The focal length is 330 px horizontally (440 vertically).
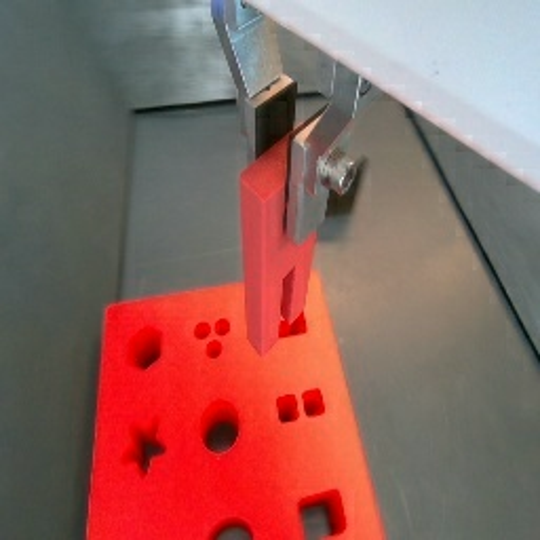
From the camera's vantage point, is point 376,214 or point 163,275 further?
point 376,214

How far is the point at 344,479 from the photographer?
0.28 metres

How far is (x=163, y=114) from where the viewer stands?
574 mm

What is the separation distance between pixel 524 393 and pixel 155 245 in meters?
0.47

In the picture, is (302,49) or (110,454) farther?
(302,49)

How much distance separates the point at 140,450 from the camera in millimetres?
297

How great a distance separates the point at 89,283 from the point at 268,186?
0.32 meters

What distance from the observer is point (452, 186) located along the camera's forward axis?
0.52 metres

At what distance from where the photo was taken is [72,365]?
1.062ft

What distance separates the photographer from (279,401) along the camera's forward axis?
1.022 feet

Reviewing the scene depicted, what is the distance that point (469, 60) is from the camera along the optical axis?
6.2 centimetres

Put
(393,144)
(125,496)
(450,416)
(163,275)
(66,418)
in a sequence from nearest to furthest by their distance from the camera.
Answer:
1. (125,496)
2. (66,418)
3. (450,416)
4. (163,275)
5. (393,144)

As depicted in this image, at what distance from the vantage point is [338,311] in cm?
41.3

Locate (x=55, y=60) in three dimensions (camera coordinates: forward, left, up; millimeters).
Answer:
(454, 289, 221)

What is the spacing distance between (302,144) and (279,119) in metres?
0.03

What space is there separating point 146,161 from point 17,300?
0.876 feet

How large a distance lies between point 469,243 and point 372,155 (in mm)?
182

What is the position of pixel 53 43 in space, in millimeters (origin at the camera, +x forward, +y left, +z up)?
(462, 296, 243)

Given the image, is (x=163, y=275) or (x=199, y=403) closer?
(x=199, y=403)

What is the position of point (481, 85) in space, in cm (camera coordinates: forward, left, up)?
(6.2, -4.1, 2.6)

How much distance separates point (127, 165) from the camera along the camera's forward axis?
20.05 inches

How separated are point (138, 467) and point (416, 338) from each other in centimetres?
32.3

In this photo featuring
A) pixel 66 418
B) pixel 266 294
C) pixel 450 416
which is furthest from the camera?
pixel 450 416
